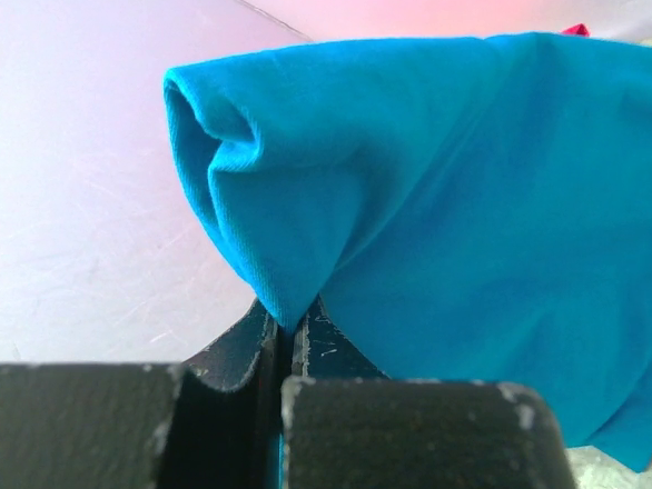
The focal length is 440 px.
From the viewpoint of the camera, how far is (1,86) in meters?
0.364

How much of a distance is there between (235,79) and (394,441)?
85 mm

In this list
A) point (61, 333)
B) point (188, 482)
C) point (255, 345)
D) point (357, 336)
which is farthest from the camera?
point (61, 333)

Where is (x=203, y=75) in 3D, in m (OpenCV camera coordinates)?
(-0.026, -0.036, 0.092)

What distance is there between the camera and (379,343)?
164 mm

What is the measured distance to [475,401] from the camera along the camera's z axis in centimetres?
3.3

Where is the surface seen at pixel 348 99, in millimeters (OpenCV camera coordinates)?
(6, -38, 115)

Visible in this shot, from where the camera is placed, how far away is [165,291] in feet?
1.537

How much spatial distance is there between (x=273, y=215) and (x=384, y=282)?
0.071 m

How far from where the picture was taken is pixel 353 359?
0.083 meters

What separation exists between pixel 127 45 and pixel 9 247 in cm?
22.0

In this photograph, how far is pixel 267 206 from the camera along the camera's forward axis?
0.104m

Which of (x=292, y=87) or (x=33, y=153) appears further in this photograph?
(x=33, y=153)

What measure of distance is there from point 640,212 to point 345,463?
9.18 inches

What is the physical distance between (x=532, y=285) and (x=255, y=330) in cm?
14.6

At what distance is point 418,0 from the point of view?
1.117ft

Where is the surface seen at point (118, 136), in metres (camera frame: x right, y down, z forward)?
(-0.203, -0.106, 0.417)

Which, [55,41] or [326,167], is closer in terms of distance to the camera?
[326,167]

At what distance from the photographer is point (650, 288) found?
217 mm

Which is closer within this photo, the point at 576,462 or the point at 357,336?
the point at 357,336

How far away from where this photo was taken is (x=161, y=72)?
42.4 cm

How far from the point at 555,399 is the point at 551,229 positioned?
0.079m

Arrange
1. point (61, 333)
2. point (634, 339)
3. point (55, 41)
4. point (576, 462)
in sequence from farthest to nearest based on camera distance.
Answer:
1. point (61, 333)
2. point (55, 41)
3. point (576, 462)
4. point (634, 339)
